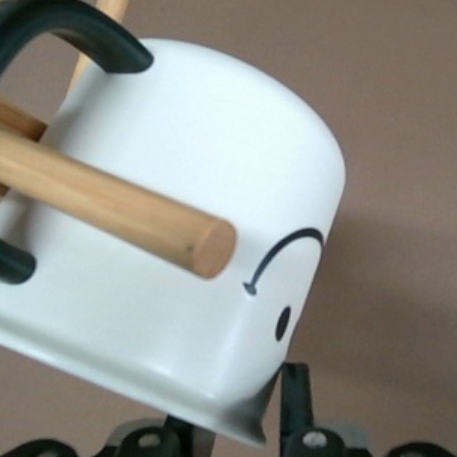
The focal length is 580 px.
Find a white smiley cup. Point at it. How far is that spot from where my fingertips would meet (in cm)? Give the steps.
Where the fingertips would meet: at (245, 417), depth ≈ 16.4 cm
White smiley cup: at (203, 131), depth ≈ 13.4 cm
Ahead = object depth − fingertip depth = 13.4 − 16.4 = -3.0 cm
Right of the fingertips ≈ -0.8 cm
Down from the fingertips ≈ -7.8 cm
Distance = √(ahead² + right² + down²) = √((-3.0)² + (-0.8)² + (-7.8)²) = 8.4 cm
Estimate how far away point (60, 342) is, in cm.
11.7
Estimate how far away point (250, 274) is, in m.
0.132
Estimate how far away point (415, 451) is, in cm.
11.1
